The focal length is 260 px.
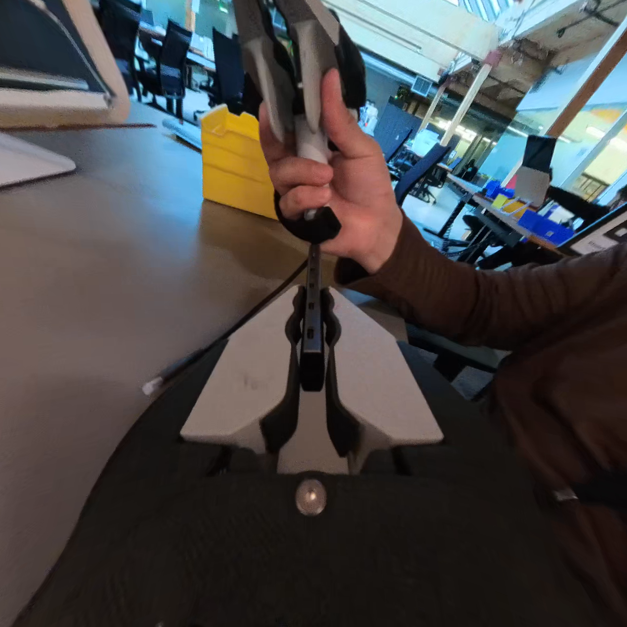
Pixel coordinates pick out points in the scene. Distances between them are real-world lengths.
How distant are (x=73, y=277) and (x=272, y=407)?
23.8 cm

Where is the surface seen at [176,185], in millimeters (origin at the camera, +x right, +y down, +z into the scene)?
(-212, -198, 407)

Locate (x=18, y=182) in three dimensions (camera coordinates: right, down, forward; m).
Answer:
(-0.308, -0.137, 0.275)

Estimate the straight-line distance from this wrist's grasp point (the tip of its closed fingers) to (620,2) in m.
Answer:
6.13

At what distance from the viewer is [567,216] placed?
212.5 cm

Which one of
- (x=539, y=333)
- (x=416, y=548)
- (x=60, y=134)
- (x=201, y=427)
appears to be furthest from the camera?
(x=60, y=134)

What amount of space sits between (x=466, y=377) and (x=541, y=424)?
1111 millimetres

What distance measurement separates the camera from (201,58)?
3.51m

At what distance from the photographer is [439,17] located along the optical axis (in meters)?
4.87

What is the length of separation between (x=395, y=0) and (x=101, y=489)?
7651 millimetres

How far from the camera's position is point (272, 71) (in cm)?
16.6

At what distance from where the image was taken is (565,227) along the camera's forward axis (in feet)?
5.87

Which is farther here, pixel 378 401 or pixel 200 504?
pixel 378 401

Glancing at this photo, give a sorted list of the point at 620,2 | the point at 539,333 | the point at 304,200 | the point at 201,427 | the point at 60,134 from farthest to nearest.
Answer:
the point at 620,2 → the point at 60,134 → the point at 539,333 → the point at 304,200 → the point at 201,427

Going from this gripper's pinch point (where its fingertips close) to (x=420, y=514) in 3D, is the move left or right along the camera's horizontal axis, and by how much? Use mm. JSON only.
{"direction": "right", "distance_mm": 20}

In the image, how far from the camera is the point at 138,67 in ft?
9.32

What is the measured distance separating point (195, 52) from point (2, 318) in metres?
5.12

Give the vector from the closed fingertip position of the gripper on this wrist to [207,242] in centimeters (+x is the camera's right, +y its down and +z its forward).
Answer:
(-12.8, -7.0, 16.6)

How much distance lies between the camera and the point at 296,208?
0.708ft

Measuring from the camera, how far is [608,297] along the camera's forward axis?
0.30m

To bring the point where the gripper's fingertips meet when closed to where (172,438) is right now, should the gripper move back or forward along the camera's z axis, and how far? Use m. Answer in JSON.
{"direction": "back", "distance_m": 0.089}

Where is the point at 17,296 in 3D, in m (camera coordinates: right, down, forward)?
(-0.207, -0.012, 0.184)

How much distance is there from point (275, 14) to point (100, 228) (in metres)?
6.76

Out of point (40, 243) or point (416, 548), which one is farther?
point (40, 243)

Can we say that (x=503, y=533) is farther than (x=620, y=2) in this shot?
No

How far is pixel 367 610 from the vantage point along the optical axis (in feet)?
0.12
